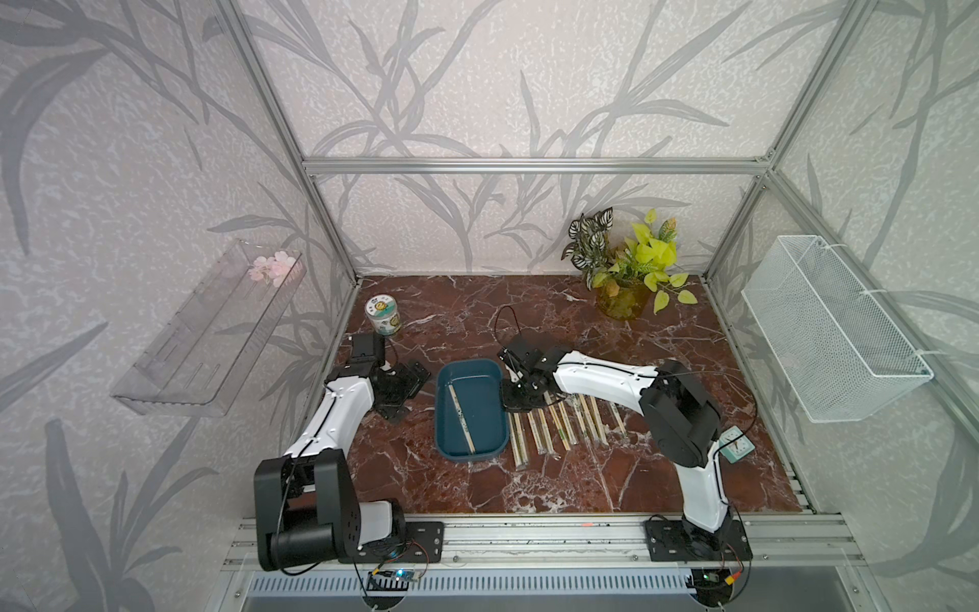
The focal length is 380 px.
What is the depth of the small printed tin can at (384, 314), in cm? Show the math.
Physical size ≈ 12.2 cm
Edges: (375, 294), (394, 333)
Size in the image = √((394 - 375)² + (333 - 294)²) = 43 px
Distance from the camera = focal length · physical size / size in the image = 380 · 12.2 / 43 = 107.8 cm
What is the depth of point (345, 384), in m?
0.588
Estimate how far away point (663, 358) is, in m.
1.030
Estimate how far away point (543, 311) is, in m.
1.133
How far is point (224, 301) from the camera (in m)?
0.736
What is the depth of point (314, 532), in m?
0.421
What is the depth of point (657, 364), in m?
1.023
